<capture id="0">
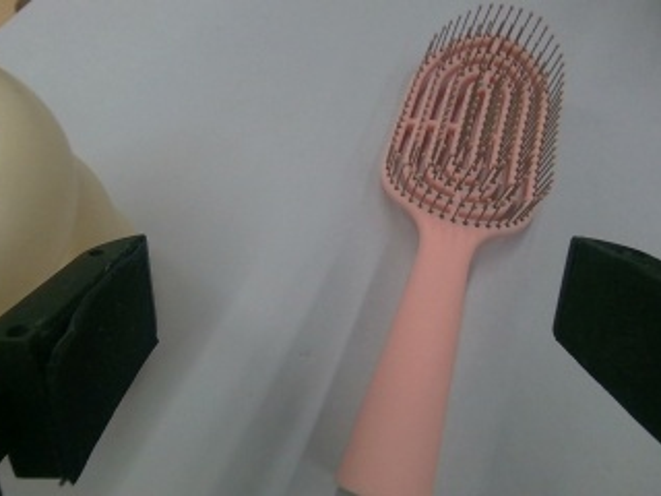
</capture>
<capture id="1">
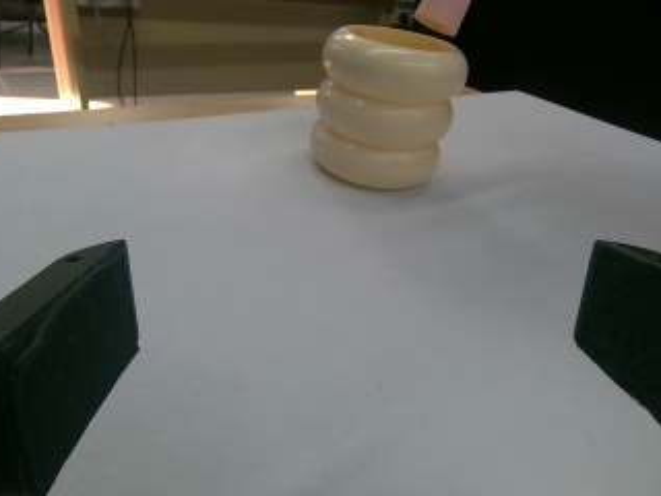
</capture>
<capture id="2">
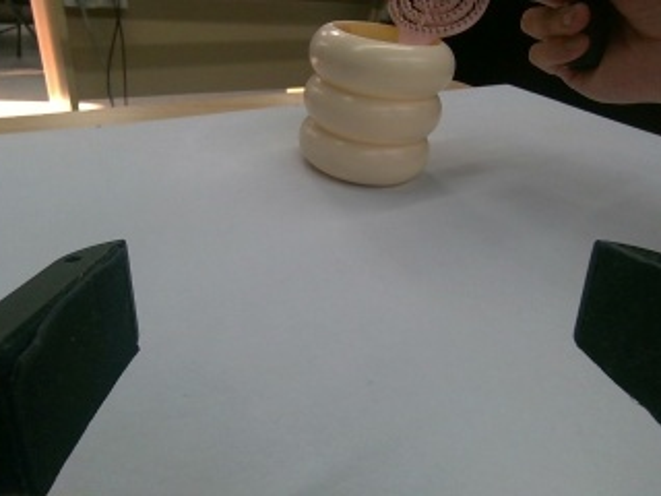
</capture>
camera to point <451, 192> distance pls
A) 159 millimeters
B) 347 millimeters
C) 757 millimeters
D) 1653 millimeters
B
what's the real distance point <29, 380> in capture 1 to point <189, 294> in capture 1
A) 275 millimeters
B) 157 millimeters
B
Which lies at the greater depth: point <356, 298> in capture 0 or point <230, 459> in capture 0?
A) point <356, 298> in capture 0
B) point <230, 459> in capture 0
A
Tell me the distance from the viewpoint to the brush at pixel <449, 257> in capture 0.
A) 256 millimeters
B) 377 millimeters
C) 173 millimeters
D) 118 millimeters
C
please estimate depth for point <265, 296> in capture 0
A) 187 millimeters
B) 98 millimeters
A
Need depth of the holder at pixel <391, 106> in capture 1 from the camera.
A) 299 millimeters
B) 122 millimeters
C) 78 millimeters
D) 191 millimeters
A
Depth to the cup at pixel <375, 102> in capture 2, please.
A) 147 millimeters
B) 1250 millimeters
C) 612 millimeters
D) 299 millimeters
D
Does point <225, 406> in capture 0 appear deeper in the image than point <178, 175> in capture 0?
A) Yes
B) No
B
